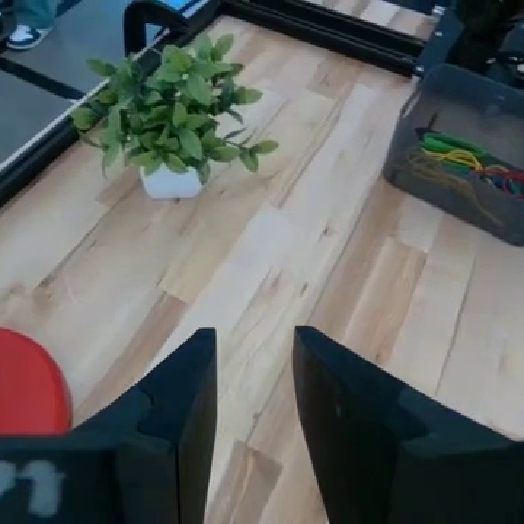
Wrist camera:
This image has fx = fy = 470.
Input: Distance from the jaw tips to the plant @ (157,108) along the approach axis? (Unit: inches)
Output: 12 in.
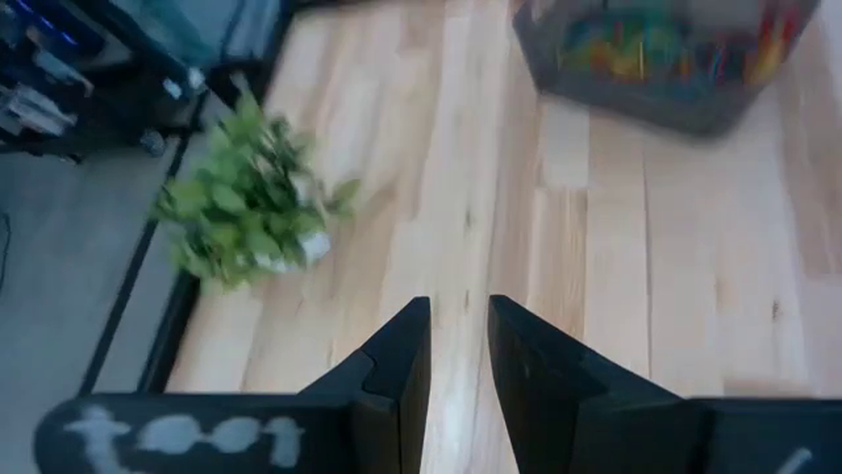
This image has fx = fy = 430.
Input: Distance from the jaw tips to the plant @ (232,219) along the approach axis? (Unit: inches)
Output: 8 in.
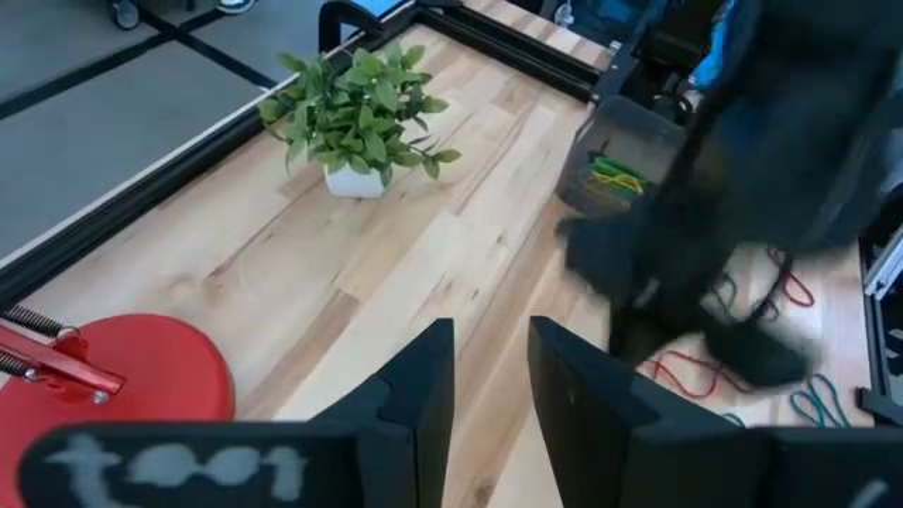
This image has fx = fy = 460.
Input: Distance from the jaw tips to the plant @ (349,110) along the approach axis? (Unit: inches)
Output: 12 in.
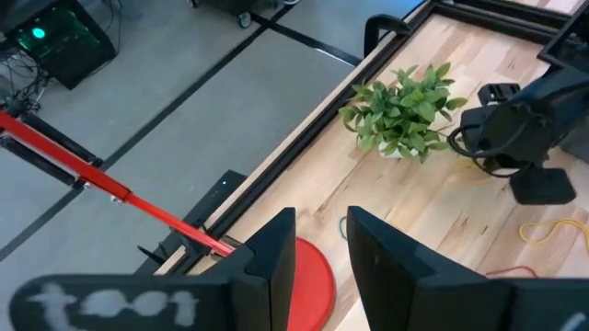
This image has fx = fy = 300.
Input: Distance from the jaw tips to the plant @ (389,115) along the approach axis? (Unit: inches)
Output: 12 in.
